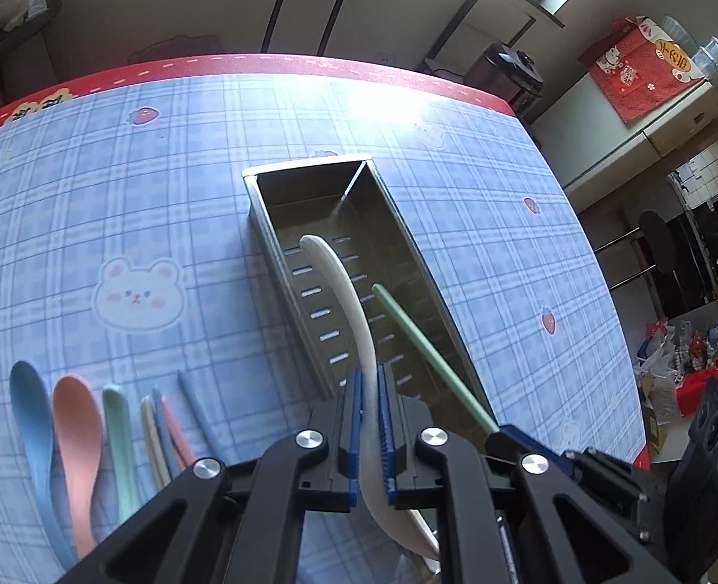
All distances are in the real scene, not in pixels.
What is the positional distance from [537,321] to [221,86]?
40.1 cm

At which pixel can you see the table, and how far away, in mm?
(102, 195), 182 mm

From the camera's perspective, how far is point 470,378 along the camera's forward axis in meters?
0.20

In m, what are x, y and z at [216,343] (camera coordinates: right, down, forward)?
(-0.088, 0.031, 0.187)

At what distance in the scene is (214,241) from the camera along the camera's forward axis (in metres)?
0.21

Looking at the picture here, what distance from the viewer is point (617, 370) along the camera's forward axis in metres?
0.34

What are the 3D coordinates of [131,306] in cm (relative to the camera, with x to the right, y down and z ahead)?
(-14.5, 0.9, 17.1)

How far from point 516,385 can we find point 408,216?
0.598 feet

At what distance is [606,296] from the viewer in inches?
15.15

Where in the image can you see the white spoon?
(351, 301)

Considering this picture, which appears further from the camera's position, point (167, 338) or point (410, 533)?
point (167, 338)

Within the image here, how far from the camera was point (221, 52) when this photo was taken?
2.514ft

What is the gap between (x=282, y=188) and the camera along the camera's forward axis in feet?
0.71

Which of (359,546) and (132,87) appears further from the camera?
(132,87)

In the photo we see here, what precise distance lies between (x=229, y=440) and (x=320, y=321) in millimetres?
98

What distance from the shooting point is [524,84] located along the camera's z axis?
2.887 ft

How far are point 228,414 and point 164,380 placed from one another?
45 millimetres

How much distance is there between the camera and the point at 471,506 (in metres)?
0.05
